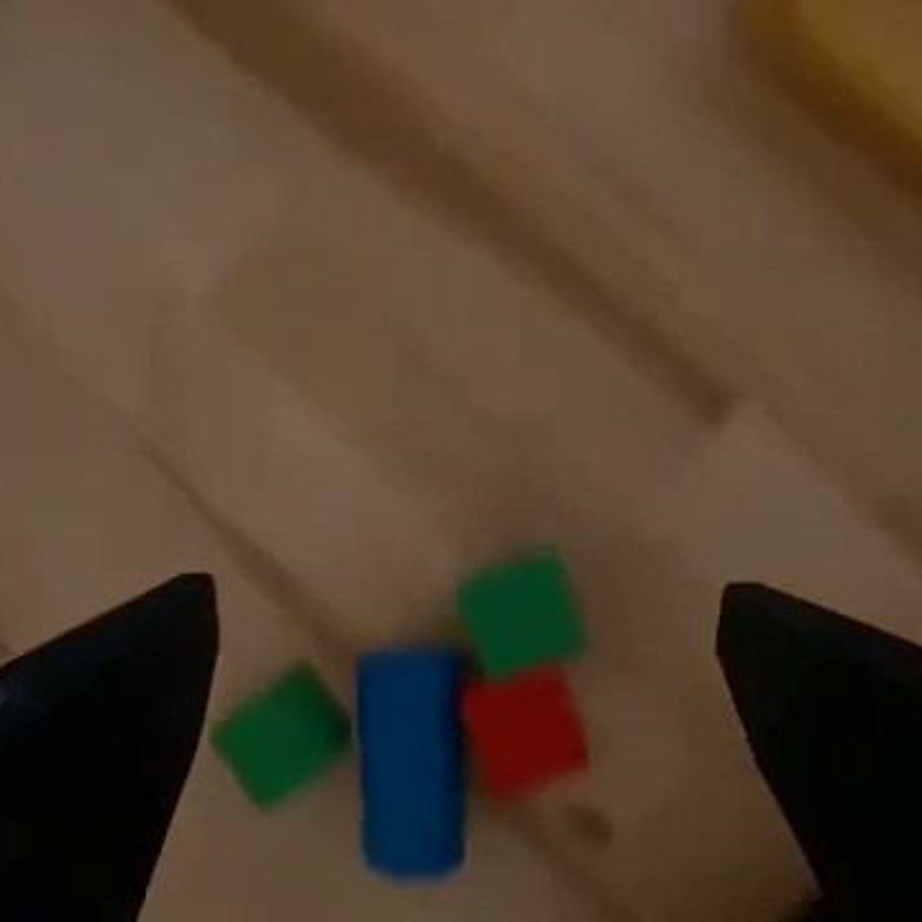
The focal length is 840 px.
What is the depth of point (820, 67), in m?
0.240
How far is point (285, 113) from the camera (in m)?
0.278
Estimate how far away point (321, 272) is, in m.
0.275
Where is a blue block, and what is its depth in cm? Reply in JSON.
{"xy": [411, 677], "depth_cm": 24.5}
